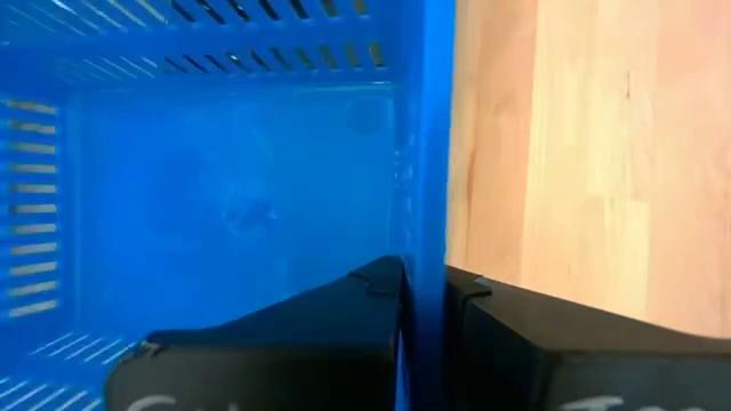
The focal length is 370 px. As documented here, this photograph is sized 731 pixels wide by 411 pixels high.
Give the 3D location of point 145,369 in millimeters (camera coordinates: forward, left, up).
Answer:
(33, 20, -14)

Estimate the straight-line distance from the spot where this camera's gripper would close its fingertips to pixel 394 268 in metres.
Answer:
0.02

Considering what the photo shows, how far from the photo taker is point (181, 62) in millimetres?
207

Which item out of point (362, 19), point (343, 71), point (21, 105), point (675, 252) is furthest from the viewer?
point (675, 252)

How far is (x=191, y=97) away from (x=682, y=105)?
1.176 feet

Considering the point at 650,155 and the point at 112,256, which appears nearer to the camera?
the point at 112,256

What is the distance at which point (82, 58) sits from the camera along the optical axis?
204 millimetres

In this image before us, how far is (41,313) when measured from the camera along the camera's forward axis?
9.37 inches

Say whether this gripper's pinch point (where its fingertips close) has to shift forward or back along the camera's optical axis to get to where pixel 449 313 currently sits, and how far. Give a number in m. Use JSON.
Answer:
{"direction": "back", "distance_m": 0.034}

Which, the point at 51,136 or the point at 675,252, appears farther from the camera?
the point at 675,252

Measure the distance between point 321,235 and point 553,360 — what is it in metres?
0.18

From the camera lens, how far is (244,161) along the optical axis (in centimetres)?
22.3

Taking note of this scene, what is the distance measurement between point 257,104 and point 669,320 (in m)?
0.33

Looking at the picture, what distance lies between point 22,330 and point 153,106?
162mm

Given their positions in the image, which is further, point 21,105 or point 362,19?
point 21,105

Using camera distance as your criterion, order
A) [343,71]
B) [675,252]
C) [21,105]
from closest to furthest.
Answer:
[343,71] < [21,105] < [675,252]

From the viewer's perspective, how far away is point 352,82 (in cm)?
20.7

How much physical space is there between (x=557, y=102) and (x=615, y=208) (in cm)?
10.0

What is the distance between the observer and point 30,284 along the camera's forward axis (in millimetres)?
235

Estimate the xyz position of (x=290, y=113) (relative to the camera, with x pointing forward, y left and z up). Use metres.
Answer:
(0.216, 0.046, 0.056)

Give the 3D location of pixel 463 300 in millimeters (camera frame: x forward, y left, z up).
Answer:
(70, -18, -17)

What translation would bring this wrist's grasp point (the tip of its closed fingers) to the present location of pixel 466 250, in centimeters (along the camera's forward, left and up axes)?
(22.6, -7.9, -1.8)

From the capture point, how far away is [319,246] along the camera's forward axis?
0.21 meters

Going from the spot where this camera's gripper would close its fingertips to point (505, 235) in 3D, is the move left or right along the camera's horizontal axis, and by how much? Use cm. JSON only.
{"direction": "right", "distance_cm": 11.0}

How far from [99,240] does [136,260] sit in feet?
0.10

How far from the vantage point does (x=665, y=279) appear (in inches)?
11.04

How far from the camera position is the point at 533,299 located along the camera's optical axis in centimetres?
6.6
